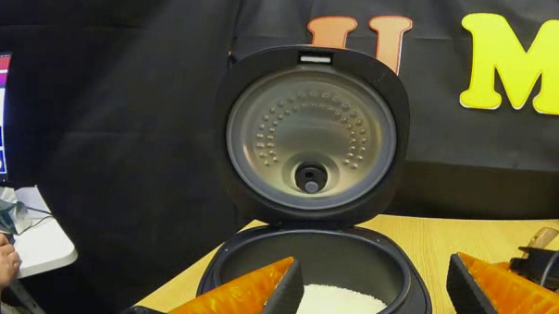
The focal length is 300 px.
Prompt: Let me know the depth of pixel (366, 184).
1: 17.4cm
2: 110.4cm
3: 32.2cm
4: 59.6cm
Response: 3

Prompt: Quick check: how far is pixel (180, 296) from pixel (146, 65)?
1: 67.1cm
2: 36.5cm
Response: 1

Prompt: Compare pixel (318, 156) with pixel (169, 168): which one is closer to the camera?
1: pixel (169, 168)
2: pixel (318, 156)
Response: 2

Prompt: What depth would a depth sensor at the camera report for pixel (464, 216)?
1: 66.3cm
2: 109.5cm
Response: 1

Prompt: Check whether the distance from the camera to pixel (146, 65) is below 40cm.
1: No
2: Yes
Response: 1

